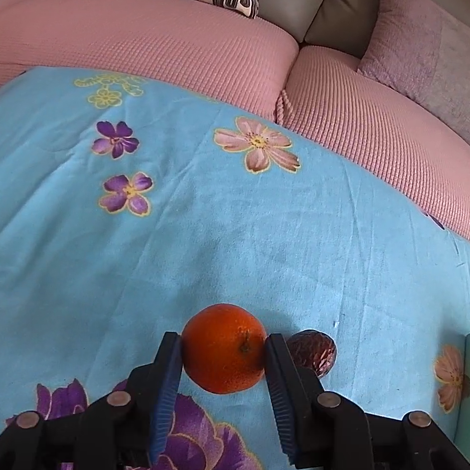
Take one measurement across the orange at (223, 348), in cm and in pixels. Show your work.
Actual size ≈ 3.8 cm
Endpoints: (223, 303), (223, 394)
Size in the image = 394 − 303 = 91 px
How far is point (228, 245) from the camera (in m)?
0.22
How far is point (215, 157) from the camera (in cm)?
26.1
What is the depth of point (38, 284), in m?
0.17
